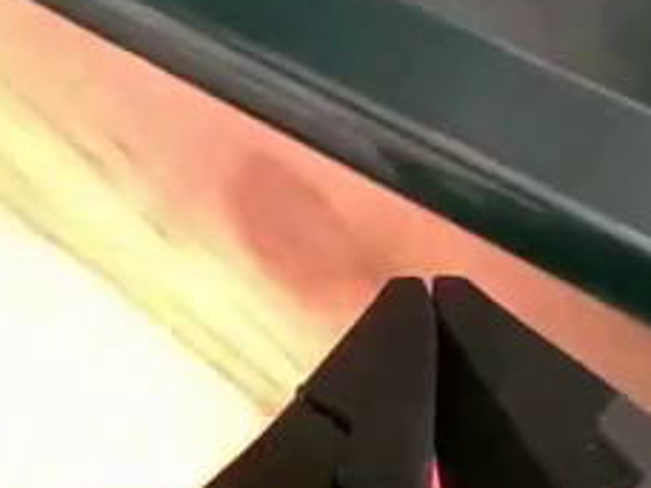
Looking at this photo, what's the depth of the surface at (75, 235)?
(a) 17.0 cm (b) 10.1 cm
(a) 17.0 cm
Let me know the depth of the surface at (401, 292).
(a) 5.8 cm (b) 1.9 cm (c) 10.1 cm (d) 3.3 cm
(c) 10.1 cm
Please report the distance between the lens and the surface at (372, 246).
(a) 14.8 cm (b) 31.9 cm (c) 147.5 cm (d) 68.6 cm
(a) 14.8 cm
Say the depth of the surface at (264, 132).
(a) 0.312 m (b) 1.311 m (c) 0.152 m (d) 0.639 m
(c) 0.152 m
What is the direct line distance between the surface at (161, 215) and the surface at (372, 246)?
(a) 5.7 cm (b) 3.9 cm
(b) 3.9 cm
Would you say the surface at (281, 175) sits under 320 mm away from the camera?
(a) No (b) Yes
(b) Yes
